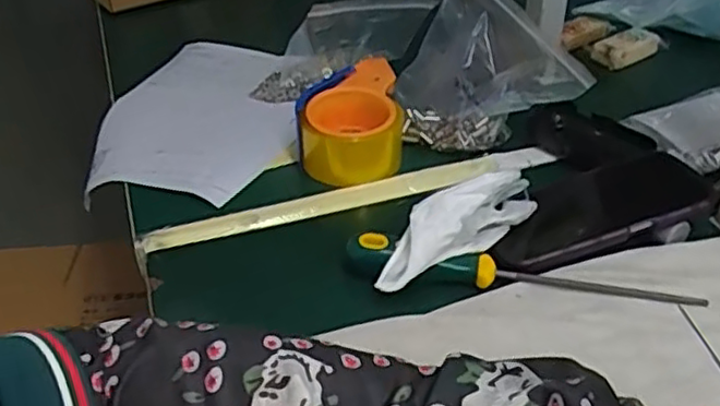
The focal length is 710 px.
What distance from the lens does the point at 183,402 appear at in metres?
0.25

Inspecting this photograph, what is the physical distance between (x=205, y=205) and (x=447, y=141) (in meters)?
0.23

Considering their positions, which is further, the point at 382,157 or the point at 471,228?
the point at 382,157

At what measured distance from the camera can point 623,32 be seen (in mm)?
827

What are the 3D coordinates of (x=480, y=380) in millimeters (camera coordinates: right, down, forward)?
(43, 63, 253)

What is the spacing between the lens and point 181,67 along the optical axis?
33.32 inches

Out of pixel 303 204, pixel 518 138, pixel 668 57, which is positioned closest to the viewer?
pixel 303 204

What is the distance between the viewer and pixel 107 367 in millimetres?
261

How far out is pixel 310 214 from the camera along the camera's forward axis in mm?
595

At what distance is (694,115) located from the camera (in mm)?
682

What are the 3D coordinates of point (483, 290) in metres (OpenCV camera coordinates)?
(0.088, 0.062, 0.503)

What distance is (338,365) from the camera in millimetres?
261

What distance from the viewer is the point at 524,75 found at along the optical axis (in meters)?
0.73

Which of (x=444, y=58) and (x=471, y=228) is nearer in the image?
(x=471, y=228)

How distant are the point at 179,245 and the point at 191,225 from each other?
19mm

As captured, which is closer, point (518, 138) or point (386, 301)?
point (386, 301)

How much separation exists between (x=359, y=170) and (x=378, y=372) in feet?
1.25

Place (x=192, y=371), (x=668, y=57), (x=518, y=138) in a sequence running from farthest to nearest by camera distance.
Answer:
(x=668, y=57), (x=518, y=138), (x=192, y=371)

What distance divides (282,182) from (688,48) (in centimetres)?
51.3

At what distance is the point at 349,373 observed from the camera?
0.26 m

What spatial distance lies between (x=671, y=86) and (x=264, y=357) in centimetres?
69.3

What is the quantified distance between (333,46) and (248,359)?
509 millimetres

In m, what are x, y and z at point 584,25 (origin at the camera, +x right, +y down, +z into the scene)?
(0.271, -0.215, 0.857)
